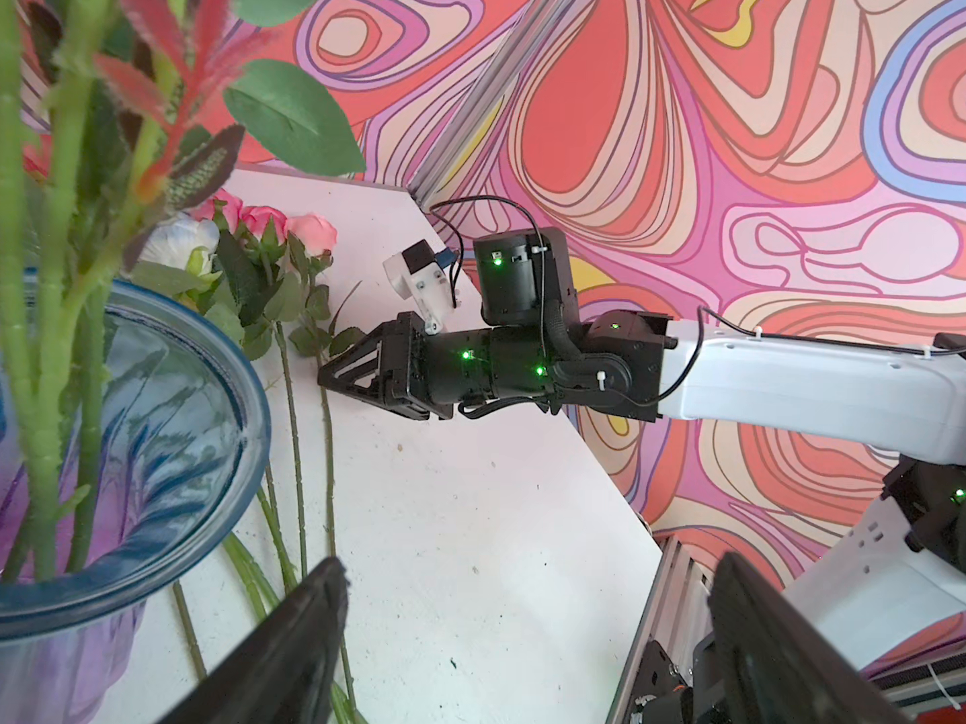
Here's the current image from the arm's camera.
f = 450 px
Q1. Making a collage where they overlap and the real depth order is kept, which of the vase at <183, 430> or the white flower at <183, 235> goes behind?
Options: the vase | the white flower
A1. the white flower

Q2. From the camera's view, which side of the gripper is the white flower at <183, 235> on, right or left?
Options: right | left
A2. left

